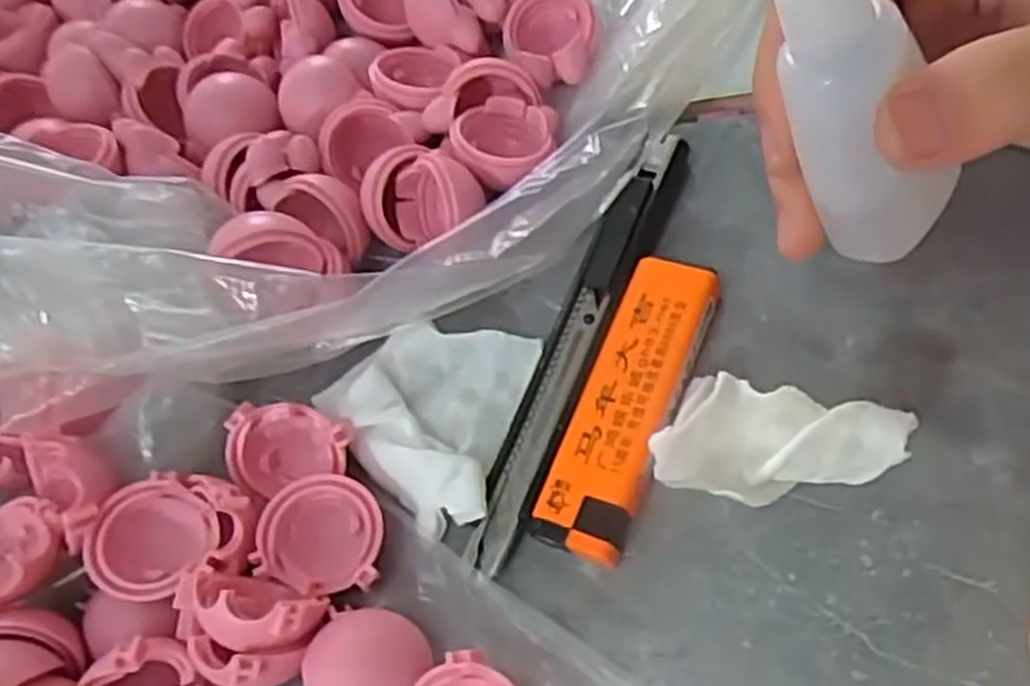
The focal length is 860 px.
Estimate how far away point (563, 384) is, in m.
0.217
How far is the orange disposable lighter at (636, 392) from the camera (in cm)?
21.6
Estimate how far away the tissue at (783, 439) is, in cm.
20.2
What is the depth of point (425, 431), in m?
0.221
